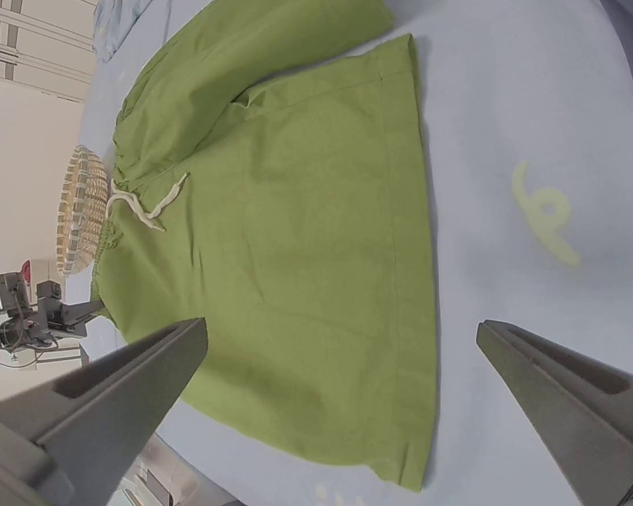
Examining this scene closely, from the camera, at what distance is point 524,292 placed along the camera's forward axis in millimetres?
119

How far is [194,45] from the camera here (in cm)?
29.6

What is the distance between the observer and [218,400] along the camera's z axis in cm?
23.8

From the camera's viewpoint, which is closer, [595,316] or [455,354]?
[595,316]

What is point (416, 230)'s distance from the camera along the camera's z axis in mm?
147

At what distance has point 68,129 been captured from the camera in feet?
6.35

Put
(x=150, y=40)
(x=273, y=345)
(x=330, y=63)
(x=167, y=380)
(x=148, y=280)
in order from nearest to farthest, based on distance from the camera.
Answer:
1. (x=167, y=380)
2. (x=330, y=63)
3. (x=273, y=345)
4. (x=148, y=280)
5. (x=150, y=40)

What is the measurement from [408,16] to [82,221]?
0.58m

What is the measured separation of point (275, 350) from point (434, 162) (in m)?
0.16

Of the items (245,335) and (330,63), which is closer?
(330,63)

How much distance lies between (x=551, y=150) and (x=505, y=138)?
0.02 m

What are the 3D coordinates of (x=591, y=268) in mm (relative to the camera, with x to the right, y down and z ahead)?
(117, 13, 99)

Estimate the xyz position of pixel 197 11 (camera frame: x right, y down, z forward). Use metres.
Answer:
(-0.186, -0.342, 0.328)

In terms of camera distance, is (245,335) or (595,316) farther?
(245,335)

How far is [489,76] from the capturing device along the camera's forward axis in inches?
4.61

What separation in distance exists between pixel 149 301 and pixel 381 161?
316 mm

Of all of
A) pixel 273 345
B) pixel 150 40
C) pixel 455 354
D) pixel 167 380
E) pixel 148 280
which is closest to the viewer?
pixel 167 380

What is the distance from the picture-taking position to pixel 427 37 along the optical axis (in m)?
0.13

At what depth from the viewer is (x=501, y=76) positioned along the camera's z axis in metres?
0.11

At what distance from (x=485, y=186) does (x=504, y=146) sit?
0.02 m

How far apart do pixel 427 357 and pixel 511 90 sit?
140mm

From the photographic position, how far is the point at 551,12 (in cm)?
9.0

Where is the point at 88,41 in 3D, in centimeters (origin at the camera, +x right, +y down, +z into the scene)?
(-133.5, -109.1, 114.9)
